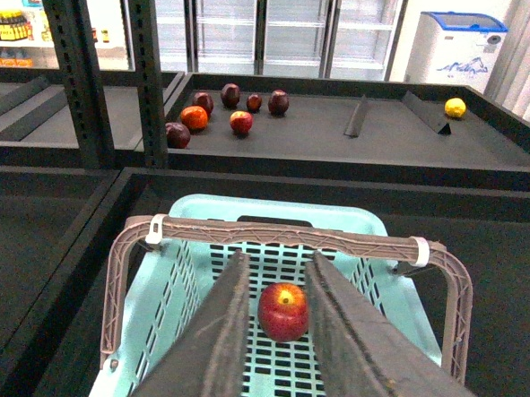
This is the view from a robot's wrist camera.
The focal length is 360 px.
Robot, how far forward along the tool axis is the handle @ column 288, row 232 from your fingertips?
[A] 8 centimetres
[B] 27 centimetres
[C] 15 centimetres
C

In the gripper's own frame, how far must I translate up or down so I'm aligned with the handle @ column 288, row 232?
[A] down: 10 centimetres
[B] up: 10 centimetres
A

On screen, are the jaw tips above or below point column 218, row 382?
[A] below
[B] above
B

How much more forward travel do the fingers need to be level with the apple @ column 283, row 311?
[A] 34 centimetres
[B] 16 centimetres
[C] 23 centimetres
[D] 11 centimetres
C

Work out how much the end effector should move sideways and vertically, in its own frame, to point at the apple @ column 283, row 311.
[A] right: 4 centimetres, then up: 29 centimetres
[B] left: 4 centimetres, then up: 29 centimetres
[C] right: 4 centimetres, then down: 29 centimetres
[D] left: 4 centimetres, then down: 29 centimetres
C

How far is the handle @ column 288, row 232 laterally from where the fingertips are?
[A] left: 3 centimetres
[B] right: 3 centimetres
B

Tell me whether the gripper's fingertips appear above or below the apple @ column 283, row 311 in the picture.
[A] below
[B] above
B

